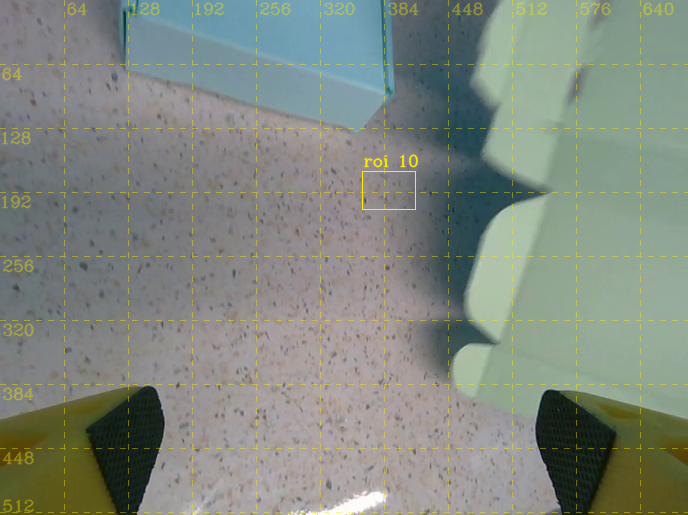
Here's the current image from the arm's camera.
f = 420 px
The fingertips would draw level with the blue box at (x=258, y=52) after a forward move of 180 millimetres.
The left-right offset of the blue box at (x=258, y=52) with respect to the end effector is 50 millimetres left.
